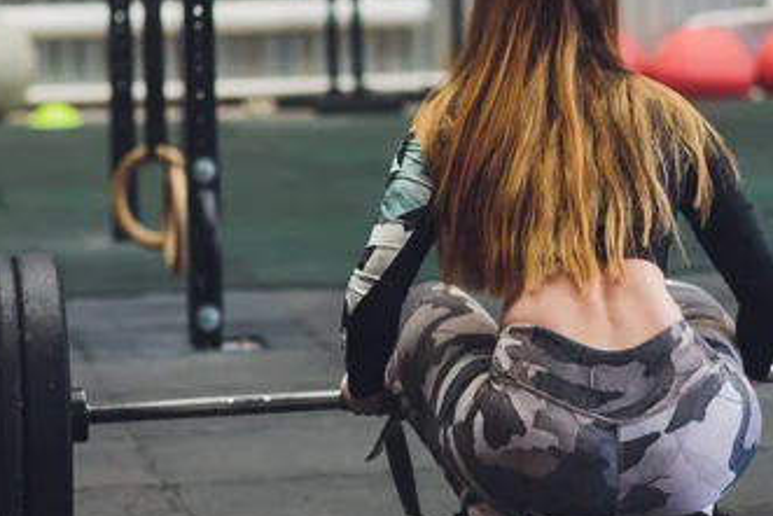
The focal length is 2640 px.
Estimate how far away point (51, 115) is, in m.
16.234
